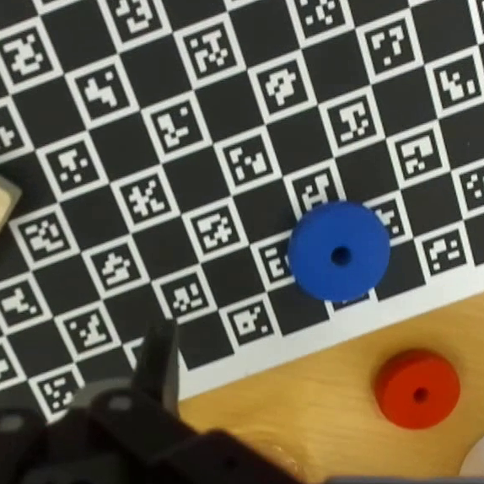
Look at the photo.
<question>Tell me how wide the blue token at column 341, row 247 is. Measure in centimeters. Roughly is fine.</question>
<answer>4 centimeters</answer>
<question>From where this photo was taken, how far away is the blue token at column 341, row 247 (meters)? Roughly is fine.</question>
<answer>0.23 meters</answer>
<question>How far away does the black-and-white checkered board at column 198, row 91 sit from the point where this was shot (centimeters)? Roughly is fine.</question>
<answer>22 centimeters</answer>
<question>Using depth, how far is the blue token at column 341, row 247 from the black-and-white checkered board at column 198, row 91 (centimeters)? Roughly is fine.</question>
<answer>8 centimeters</answer>
